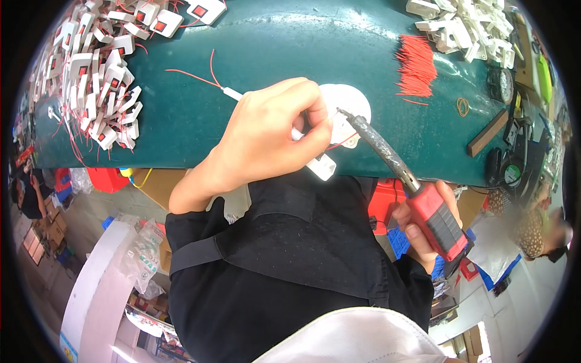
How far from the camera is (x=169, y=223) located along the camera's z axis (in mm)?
251

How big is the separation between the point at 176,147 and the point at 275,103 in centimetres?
23.0

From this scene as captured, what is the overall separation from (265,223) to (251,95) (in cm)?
17.8

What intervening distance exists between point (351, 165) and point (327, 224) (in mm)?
100

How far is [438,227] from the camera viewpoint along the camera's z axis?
12.1 centimetres

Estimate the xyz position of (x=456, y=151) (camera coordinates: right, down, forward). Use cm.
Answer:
(32.9, -6.3, 26.2)

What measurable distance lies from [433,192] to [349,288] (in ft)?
0.48

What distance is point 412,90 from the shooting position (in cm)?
21.4

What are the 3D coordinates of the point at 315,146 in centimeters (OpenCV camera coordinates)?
(1.8, -3.0, 15.2)

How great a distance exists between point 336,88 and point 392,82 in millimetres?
120

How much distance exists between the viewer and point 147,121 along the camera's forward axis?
23.4 centimetres

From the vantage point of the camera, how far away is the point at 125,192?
1144 millimetres

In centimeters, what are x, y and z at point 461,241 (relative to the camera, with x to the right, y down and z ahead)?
(15.6, 5.5, 11.3)

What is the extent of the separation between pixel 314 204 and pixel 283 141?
19.5 cm

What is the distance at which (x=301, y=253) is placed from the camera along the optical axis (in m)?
0.22

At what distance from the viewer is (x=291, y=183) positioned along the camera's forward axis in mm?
379

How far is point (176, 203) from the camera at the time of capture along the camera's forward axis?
0.25 m

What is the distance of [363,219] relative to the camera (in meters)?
0.30
